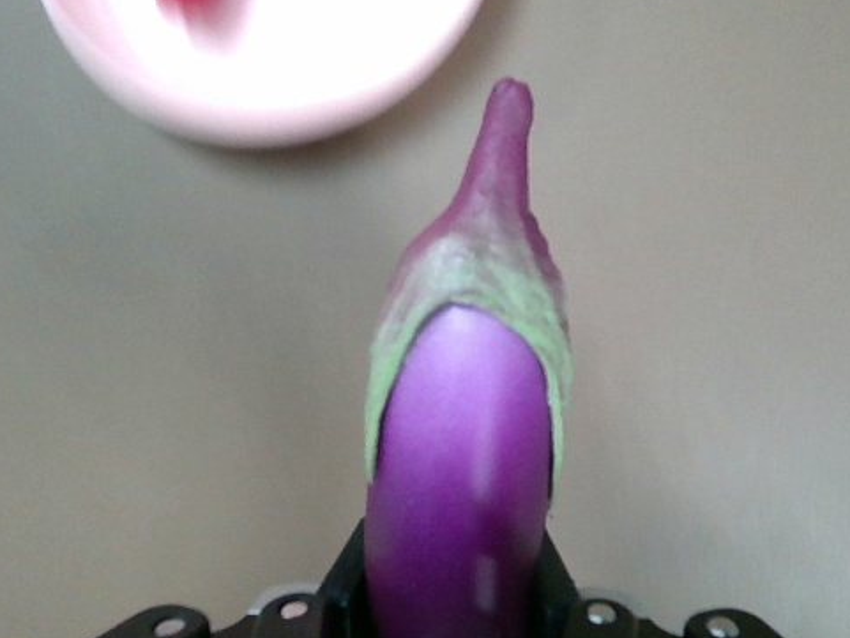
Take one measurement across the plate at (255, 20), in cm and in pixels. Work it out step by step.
Physical size ≈ 17.0 cm
Endpoints: (52, 20), (470, 20)
Apparent size = 470 - 52 = 418 px
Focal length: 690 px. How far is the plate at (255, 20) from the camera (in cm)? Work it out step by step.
Distance = focal length × physical size / apparent size = 690 × 17.0 / 418 = 28.1 cm
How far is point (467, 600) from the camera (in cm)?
11.4
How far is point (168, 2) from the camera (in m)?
0.277
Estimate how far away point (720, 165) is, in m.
0.278
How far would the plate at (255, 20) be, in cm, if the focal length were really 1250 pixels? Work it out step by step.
Distance = focal length × physical size / apparent size = 1250 × 17.0 / 418 = 50.8 cm
